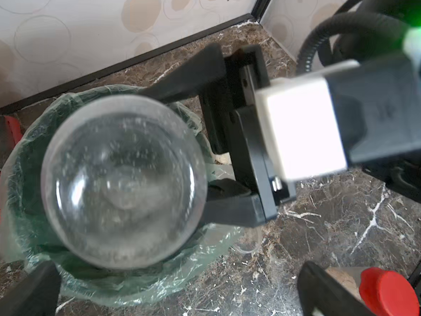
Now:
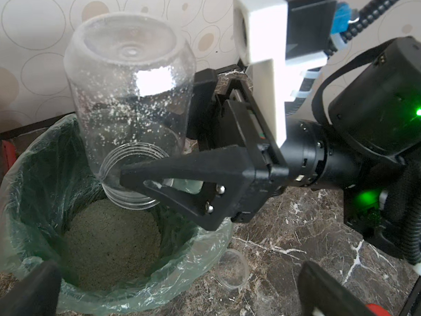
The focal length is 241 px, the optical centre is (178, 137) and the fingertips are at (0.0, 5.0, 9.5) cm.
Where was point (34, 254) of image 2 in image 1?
[41, 248]
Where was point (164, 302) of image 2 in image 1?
[177, 291]
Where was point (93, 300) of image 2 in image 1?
[105, 296]
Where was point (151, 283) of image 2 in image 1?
[164, 276]
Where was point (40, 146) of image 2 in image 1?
[37, 132]
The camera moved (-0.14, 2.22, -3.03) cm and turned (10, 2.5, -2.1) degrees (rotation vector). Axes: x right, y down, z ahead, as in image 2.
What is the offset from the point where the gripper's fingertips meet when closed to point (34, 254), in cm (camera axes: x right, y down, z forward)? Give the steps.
In image 1: (41, 248)
Lens distortion: small
With the camera's turn undone = (41, 248) rotated by (-10, -2.5, 2.1) degrees = (6, 302)
Disparity in y = 302 - 254 = 48 px
Pixels from centre = 302 - 137 = 165 px
Depth = (focal length * move down - pixels from centre * move ahead) / disparity = (241 * 2.22 - 165 * (-3.03)) / 48 = (535.02 - (-499.95)) / 48 = 1034.97 / 48 = 21.6 cm
Right of the camera: about -13.0 cm
Down from the camera: about 9.9 cm
From the fingertips = (right, down, depth) - fingertips = (-13.0, 9.9, 21.6) - (0.0, 5.0, 9.5) = (-13.0, 4.9, 12.1) cm
If I closed now, would that point be between the fingertips? no
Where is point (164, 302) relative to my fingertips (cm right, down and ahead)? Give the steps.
In image 1: (177, 291)
Lens distortion: small
With the camera's turn undone = (177, 291) rotated by (-10, -2.5, 2.1) degrees = (158, 358)
Disparity in y = 358 - 302 = 56 px
Pixels from centre = 358 - 137 = 221 px
Depth = (focal length * move down - pixels from centre * move ahead) / disparity = (241 * 2.22 - 221 * (-3.03)) / 56 = (535.02 - (-669.63)) / 56 = 1204.65 / 56 = 21.5 cm
Right of the camera: about -1.3 cm
Down from the camera: about 13.8 cm
From the fingertips = (right, down, depth) - fingertips = (-1.3, 13.8, 21.5) - (0.0, 5.0, 9.5) = (-1.3, 8.8, 12.0) cm
If I closed now, would that point be between the fingertips? no
